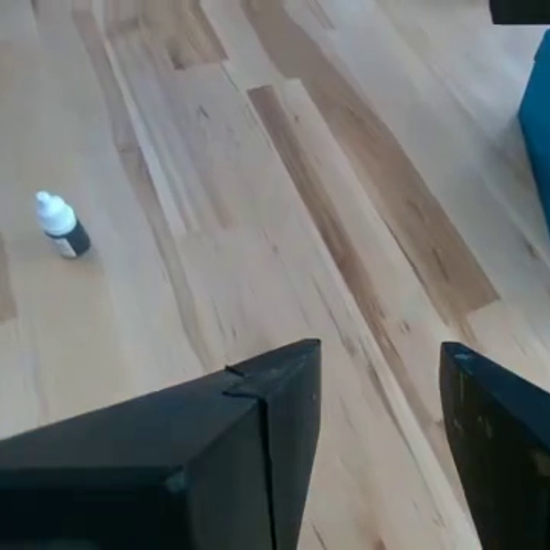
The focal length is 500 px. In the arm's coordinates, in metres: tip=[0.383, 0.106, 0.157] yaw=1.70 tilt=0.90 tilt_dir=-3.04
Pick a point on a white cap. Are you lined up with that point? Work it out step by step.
White cap: pixel (57, 216)
Spot straight below the gripper: (352, 480)
Error right in the picture ~ -0.163 m
Error up in the picture ~ 0.127 m
Picture right, in the arm's axes = (cos(yaw), sin(yaw)) = (cos(1.70), sin(1.70)) = (-0.129, 0.992)
Picture up, in the arm's axes = (-sin(yaw), cos(yaw)) = (-0.992, -0.129)
Move = error right * picture right + error up * picture up = -0.163 * (-0.129, 0.992) + 0.127 * (-0.992, -0.129) = (-0.105, -0.178) m
New position = tip + move = (0.383, 0.106) + (-0.105, -0.178) = (0.278, -0.072) m
Distance to move = sqrt((-0.105)**2 + (-0.178)**2) = 0.207 m
Lined up (within 0.02 m)? 0.207 >= 0.02, so no
